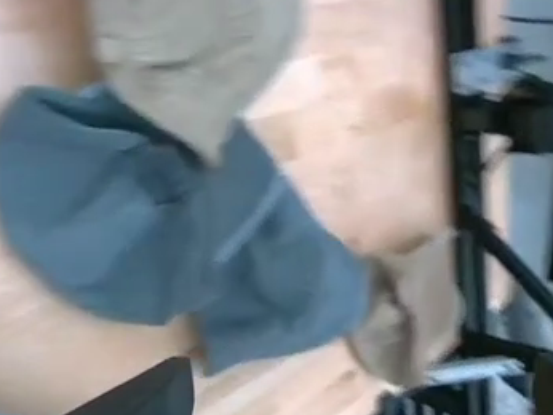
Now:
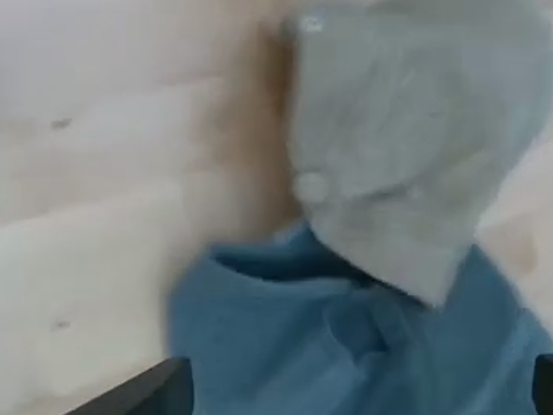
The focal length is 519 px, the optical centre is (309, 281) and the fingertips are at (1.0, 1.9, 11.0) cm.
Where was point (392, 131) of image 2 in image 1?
[173, 15]
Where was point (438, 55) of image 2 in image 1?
out of view
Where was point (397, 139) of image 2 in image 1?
[178, 20]
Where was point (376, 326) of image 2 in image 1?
[168, 179]
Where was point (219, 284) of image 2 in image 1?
[40, 124]
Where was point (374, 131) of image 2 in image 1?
[159, 11]
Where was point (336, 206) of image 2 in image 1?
[131, 69]
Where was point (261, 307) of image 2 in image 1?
[77, 146]
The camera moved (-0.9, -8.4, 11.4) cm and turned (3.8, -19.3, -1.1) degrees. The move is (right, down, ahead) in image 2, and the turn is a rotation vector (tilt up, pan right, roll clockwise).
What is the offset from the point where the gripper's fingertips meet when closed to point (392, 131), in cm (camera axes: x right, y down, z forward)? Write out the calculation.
Match in image 1: (173, 15)
Lens distortion: small
With the camera's turn undone = (173, 15) rotated by (-3.8, 19.3, 1.1) degrees = (357, 63)
Shift in y = 63 - 131 = -68 px
Pixels from centre = 63 - 281 = -218 px
Depth = (focal length · move down - pixels from centre · move ahead) / shift = (519 · (-8.4) - (-218) · 11.4) / (-68) = (-4359.6 - (-2485.2)) / (-68) = -1874.4 / (-68) = 27.6 cm
Right of the camera = (x - centre x) · depth / focal length = (392 - 309) · 27.6 / 519 = 4.4 cm
Down from the camera = (y - centre y) · depth / focal length = (131 - 281) · 27.6 / 519 = -8.0 cm
Offset = (right, down, depth) - fingertips = (4.4, -8.0, 27.6) - (1.0, 1.9, 11.0) = (3.4, -9.9, 16.6) cm
Between the fingers? no
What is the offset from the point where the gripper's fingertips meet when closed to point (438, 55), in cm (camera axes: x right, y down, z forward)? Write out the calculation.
Match in image 1: out of view, so can't triangulate
Depth ≈ 27.0 cm
Right of the camera ≈ 6.8 cm
Down from the camera ≈ -11.9 cm
Offset = (right, down, depth) - fingertips = (6.8, -11.9, 27.0) - (1.0, 1.9, 11.0) = (5.8, -13.8, 16.0) cm
Between the fingers? no
